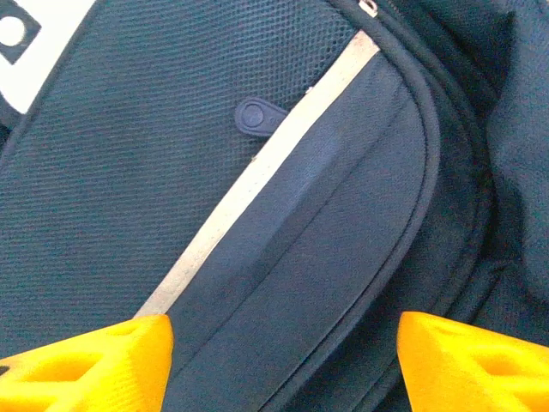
Depth reading at the spot at <78, 351>? Answer in cm.
Answer: 7.2 centimetres.
What's the depth to the spot at <63, 348>? Answer in cm.
Answer: 7.2 centimetres.
distance from camera to the spot at <35, 361>? Answer in cm.
Answer: 6.7 centimetres.
what is distance of the spot at <168, 337> to the camera
Answer in cm.
Answer: 9.3 centimetres.
Depth to the spot at <418, 378>, please. Answer in cm.
Answer: 8.1 centimetres.
Depth of the spot at <434, 368> from the viewer? Answer in cm.
Answer: 7.2 centimetres.
How far apart are the spot at <63, 348> and the spot at <78, 351> in real space, point to point? Answer in cm.
Answer: 0.4 centimetres.
Along the viewing direction, how far away is the spot at <151, 376>? Answer in cm.
Answer: 8.1 centimetres.
